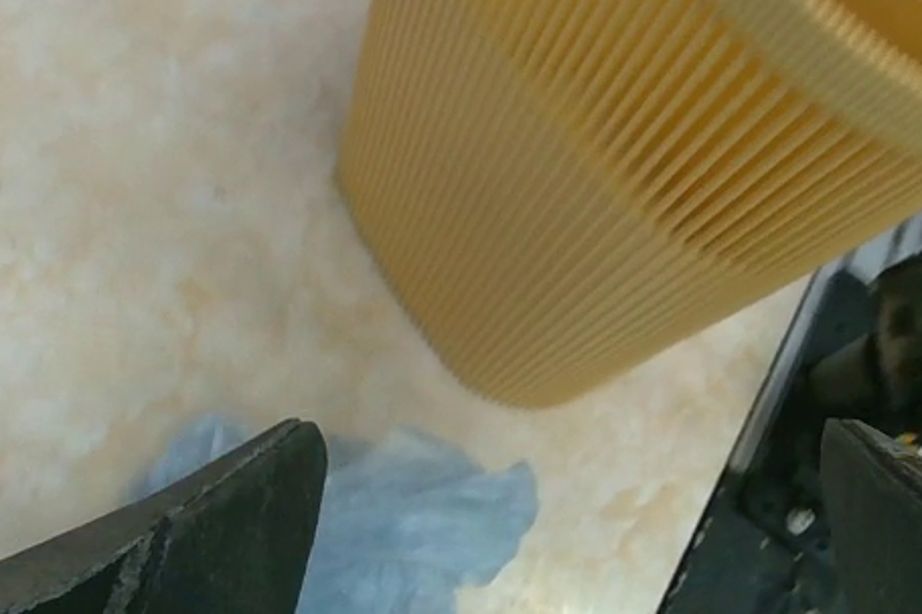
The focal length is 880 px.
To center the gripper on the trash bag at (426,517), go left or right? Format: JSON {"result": "left"}
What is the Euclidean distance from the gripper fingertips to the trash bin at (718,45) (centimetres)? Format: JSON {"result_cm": 11.9}
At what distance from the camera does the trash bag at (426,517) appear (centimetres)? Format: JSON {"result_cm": 32.4}
